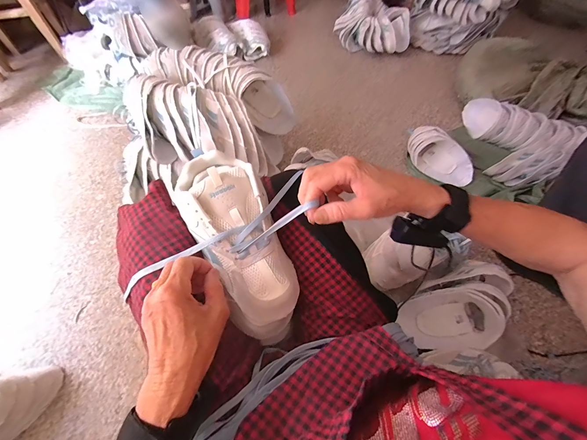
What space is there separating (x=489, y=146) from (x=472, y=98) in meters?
0.238

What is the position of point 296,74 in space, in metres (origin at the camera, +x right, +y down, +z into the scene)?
(0.024, -1.061, 1.924)

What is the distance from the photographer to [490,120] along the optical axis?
1.085m

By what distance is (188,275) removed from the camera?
27.3cm

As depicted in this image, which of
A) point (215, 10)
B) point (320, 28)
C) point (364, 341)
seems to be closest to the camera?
point (364, 341)

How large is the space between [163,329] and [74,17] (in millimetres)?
1845

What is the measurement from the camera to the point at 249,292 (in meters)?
0.338

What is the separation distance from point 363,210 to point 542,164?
3.527ft

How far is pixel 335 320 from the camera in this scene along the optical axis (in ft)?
1.175

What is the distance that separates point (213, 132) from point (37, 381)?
0.709 m

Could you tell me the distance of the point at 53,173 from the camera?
3.303 ft

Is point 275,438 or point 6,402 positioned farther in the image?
point 6,402

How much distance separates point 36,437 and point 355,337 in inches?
30.53

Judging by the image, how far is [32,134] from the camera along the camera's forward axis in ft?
3.559

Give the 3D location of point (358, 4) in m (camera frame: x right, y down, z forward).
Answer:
(0.346, -1.153, 1.406)

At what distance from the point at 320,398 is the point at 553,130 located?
52.55 inches

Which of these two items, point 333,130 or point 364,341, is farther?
point 333,130

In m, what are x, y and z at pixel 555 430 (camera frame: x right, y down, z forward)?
(0.162, 0.130, 0.162)

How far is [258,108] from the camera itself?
2.880 feet

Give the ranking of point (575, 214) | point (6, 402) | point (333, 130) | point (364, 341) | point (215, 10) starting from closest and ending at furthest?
1. point (364, 341)
2. point (6, 402)
3. point (575, 214)
4. point (333, 130)
5. point (215, 10)

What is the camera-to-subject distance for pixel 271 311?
1.104 ft

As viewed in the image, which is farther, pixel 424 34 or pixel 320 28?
pixel 320 28

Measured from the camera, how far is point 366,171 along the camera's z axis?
0.928 ft
